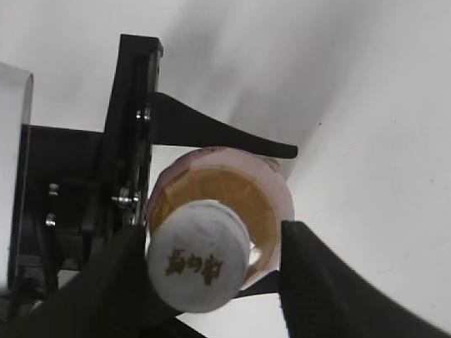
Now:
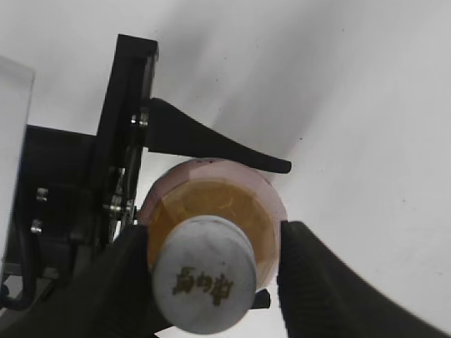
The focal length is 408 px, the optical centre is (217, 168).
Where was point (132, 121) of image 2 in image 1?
[138, 117]
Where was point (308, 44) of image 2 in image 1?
[320, 28]
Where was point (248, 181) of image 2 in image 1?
[248, 166]
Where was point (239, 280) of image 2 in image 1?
[228, 260]
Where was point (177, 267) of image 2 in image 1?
[169, 250]
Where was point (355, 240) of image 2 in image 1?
[382, 224]
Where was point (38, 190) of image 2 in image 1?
[50, 185]
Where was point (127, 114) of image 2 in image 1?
[133, 110]
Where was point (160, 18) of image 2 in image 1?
[172, 16]
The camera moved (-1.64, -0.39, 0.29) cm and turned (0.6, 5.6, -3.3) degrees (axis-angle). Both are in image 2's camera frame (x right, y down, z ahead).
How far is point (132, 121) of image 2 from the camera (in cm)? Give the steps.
Same point in image 1: (138, 117)
Lens distortion: small
Without the rotation = (138, 117) rotated by (-0.6, -5.6, 3.3) degrees = (99, 114)
Parallax in x = 99 − 132 = -33 px
Pixels from centre = 99 − 217 = -118 px
Depth = (focal length × move right − pixels from centre × move ahead) ÷ parallax = (408 × (-1.64) − (-118) × 0.29) ÷ (-33) = (-669.12 − (-34.22)) ÷ (-33) = -634.9 ÷ (-33) = 19.2 cm
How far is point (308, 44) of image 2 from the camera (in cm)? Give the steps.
Same point in image 1: (320, 28)
Lens distortion: small
Without the rotation = (320, 28) rotated by (-0.6, -5.6, 3.3) degrees = (286, 40)
Parallax in x = 286 − 308 = -22 px
Pixels from centre = 286 − 217 = 69 px
Depth = (focal length × move right − pixels from centre × move ahead) ÷ parallax = (408 × (-1.64) − 69 × 0.29) ÷ (-22) = (-669.12 − 20.01) ÷ (-22) = -689.13 ÷ (-22) = 31.3 cm
